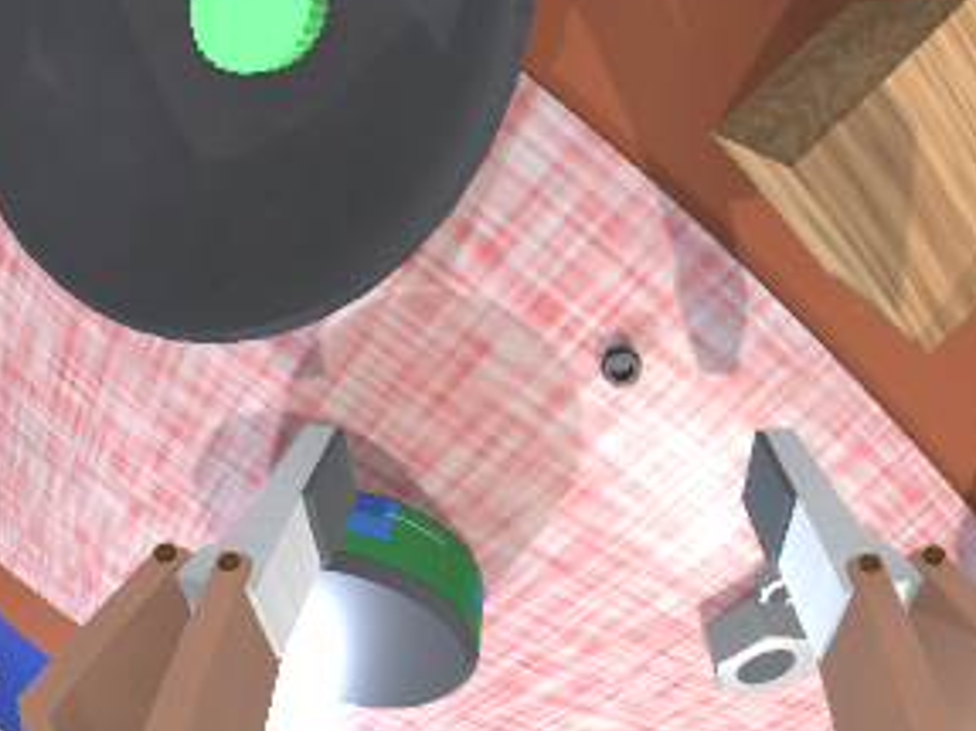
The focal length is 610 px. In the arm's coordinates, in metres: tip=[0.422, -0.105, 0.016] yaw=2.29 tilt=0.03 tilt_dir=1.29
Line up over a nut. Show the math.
Nut: at (620, 375)
Where the gripper would land: (548, 413)
Offset right in the image: about 0.020 m
Offset up in the image: about 0.013 m
Image right, in the arm's axes = (cos(yaw), sin(yaw)) = (cos(2.29), sin(2.29)) = (-0.659, 0.752)
Image up, in the arm's axes = (-sin(yaw), cos(yaw)) = (-0.752, -0.659)
Move = offset right * image right + offset up * image up = 0.020 * (-0.659, 0.752) + 0.013 * (-0.752, -0.659) = (-0.023, 0.006) m
Target = tip + move = (0.422, -0.105) + (-0.023, 0.006) = (0.399, -0.099) m
Distance to move = sqrt((-0.023)^2 + 0.006^2) = 0.024 m
Already lined up (within 0.02 m)? 0.024 >= 0.02, so no
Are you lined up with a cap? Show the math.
Cap: at (256, 5)
Where the gripper would land: (548, 413)
Offset right in the image: about -0.065 m
Offset up in the image: about 0.110 m
Image right, in the arm's axes = (cos(yaw), sin(yaw)) = (cos(2.29), sin(2.29)) = (-0.659, 0.752)
Image up, in the arm's axes = (-sin(yaw), cos(yaw)) = (-0.752, -0.659)
Move = offset right * image right + offset up * image up = -0.065 * (-0.659, 0.752) + 0.110 * (-0.752, -0.659) = (-0.040, -0.121) m
Target = tip + move = (0.422, -0.105) + (-0.040, -0.121) = (0.382, -0.226) m
Distance to move = sqrt((-0.040)^2 + (-0.121)^2) = 0.127 m
Lined up (within 0.02 m)? 0.127 >= 0.02, so no
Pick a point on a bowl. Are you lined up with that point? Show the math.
Bowl: at (113, 59)
Where the gripper would land: (548, 413)
Offset right in the image: about -0.115 m
Offset up in the image: about 0.106 m
Image right, in the arm's axes = (cos(yaw), sin(yaw)) = (cos(2.29), sin(2.29)) = (-0.659, 0.752)
Image up, in the arm's axes = (-sin(yaw), cos(yaw)) = (-0.752, -0.659)
Move = offset right * image right + offset up * image up = -0.115 * (-0.659, 0.752) + 0.106 * (-0.752, -0.659) = (-0.004, -0.156) m
Target = tip + move = (0.422, -0.105) + (-0.004, -0.156) = (0.418, -0.261) m
Distance to move = sqrt((-0.004)^2 + (-0.156)^2) = 0.156 m
Lined up (within 0.02 m)? 0.156 >= 0.02, so no
